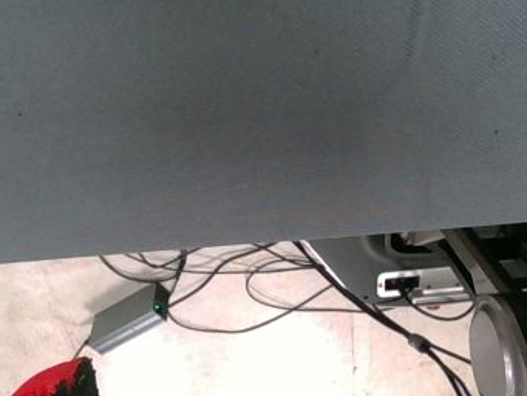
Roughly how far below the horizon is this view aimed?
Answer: ~55 degrees.
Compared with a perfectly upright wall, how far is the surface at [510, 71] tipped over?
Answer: ~90 degrees.
